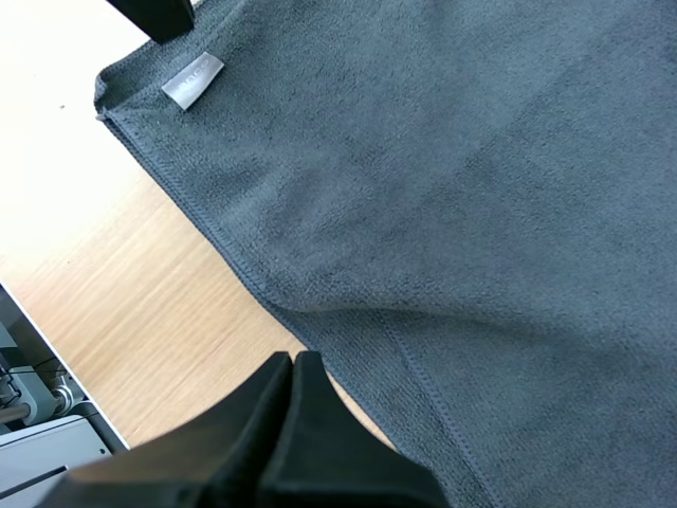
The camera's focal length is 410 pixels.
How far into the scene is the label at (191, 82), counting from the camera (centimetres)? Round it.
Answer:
22 cm
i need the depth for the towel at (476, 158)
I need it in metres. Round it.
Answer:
0.21 m
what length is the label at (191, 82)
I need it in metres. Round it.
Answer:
0.03 m
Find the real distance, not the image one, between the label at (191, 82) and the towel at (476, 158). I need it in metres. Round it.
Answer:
0.16 m
